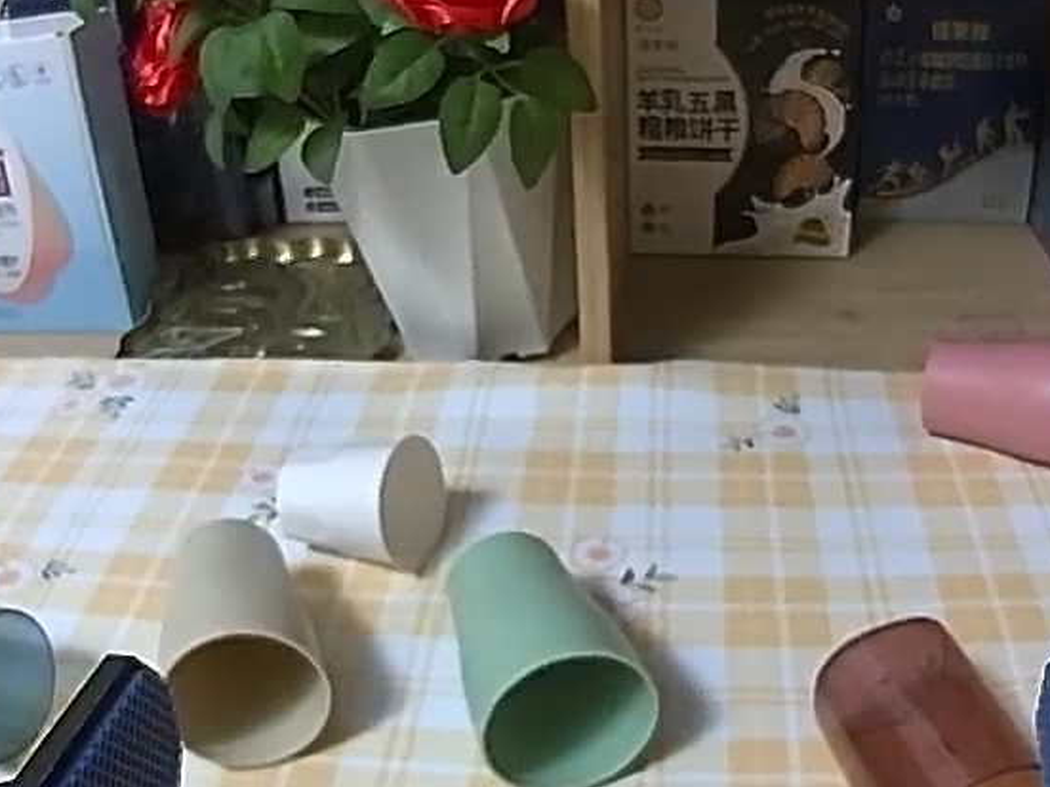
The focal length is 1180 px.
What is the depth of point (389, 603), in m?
0.55
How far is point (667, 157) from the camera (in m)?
0.87
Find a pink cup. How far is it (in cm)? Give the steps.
Location: (1014, 397)
Endpoints: (1009, 455), (1023, 341)
Apparent span = √((1023 - 1009)² + (455 - 341)²) = 115 px
Actual span ≈ 6.3 cm
Distance = focal length · actual span / apparent span = 1180 · 6.3 / 115 = 64.6 cm
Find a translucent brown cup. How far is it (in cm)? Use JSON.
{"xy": [940, 766], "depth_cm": 37.8}
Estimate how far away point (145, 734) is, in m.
0.10
